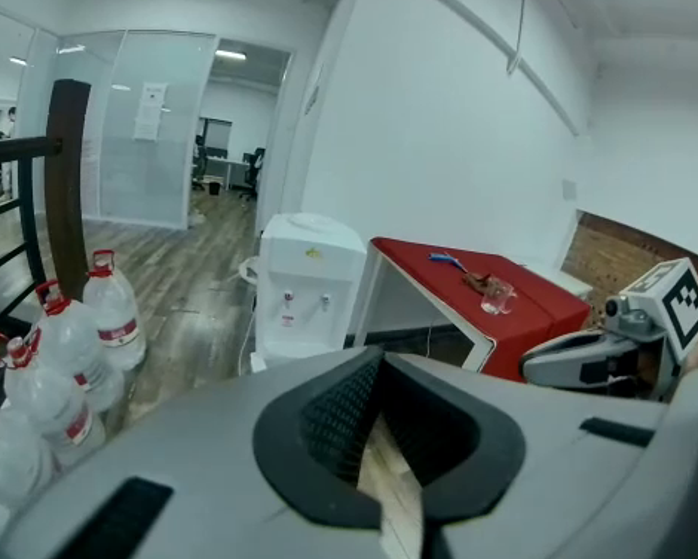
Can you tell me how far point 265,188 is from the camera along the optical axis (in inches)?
103.37

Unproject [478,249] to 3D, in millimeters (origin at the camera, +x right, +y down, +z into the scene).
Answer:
(922, -202, 1407)

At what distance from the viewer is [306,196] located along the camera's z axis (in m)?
0.929

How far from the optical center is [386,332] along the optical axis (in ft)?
5.091

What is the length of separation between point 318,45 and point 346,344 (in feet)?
10.749

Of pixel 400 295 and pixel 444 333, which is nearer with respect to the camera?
pixel 400 295

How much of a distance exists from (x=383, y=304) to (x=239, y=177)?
201.15 inches

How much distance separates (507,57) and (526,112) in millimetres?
413

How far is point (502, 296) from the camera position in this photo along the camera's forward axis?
0.596 metres

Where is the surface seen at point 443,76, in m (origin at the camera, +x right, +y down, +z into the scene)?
(0.450, -1.016, 0.778)

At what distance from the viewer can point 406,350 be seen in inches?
60.13

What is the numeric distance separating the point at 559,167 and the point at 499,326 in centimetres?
196.2

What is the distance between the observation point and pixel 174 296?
147.3 centimetres

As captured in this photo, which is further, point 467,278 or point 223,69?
point 223,69

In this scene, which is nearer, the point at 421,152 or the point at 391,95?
the point at 391,95

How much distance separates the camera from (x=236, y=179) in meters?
4.798

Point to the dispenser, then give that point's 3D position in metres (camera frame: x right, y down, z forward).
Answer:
(302,286), at (-0.136, 0.020, 0.650)

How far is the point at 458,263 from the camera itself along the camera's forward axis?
970 millimetres
